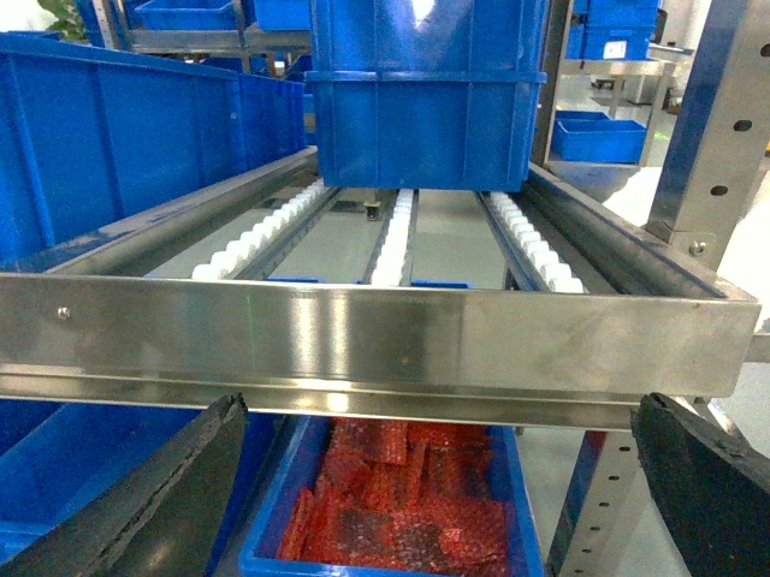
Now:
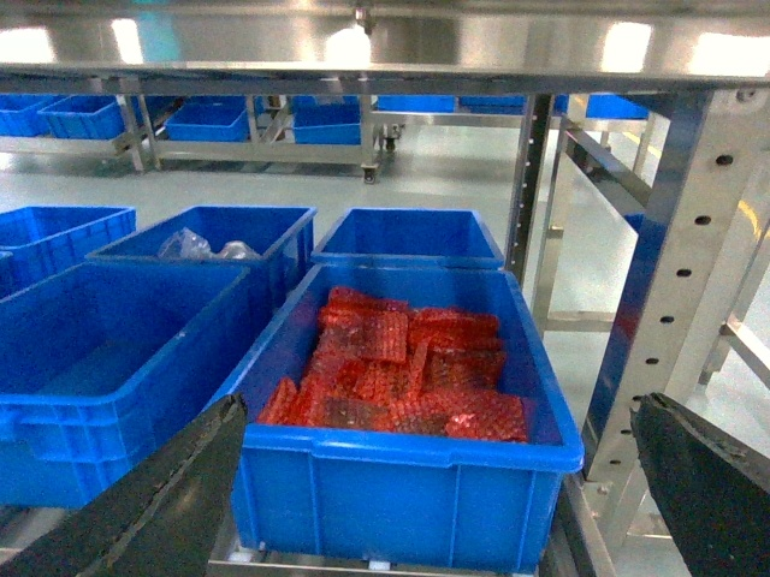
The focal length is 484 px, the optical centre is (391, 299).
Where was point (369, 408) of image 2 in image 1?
[375, 519]
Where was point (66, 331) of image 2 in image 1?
[108, 424]
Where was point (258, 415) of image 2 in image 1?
[282, 533]
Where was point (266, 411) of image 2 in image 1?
[290, 526]
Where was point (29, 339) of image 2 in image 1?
[80, 440]
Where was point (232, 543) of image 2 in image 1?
out of view
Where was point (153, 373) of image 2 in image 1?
hidden
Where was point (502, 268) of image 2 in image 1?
hidden
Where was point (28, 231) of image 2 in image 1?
hidden
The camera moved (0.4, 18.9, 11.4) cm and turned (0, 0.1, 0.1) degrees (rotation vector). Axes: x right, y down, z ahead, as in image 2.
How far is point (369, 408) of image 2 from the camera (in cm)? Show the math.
Same point in image 1: (375, 519)
Lens distortion: small
Corrected for the turn = (375, 519) rotated by (0, -0.1, -0.1) degrees = (375, 519)
Shift in y = 519 - 408 = 111 px
Pixels from centre = 519 - 299 = 220 px
Depth = (focal length * move down - pixels from centre * move ahead) / shift = (484 * 18.9 - 220 * 11.4) / 111 = (9147.6 - 2508) / 111 = 6639.6 / 111 = 59.8 cm
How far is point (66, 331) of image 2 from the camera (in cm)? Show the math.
Same point in image 1: (108, 424)
Lens distortion: small
Corrected for the turn = (108, 424) rotated by (0, -0.1, -0.1) degrees = (107, 425)
Shift in y = 425 - 331 = 94 px
Pixels from centre = 425 - 299 = 126 px
Depth = (focal length * move down - pixels from centre * move ahead) / shift = (484 * 18.9 - 126 * 11.4) / 94 = (9147.6 - 1436.4) / 94 = 7711.2 / 94 = 82.0 cm
